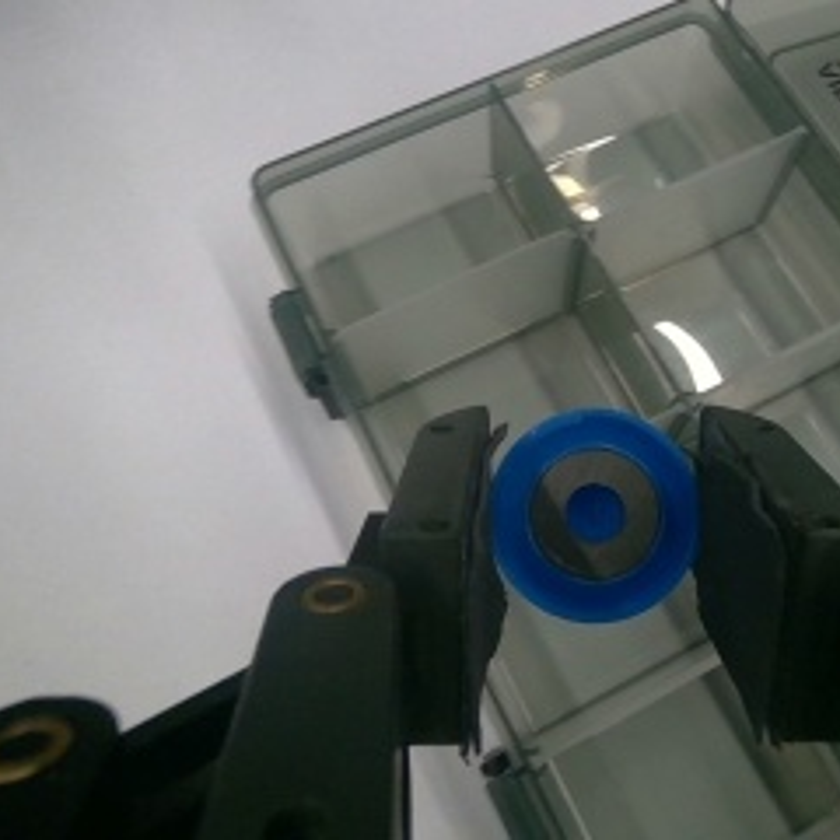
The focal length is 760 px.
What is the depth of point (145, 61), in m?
0.239
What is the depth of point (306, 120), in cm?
23.3
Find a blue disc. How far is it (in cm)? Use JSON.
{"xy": [596, 432], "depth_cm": 9.1}
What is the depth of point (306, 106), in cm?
23.5
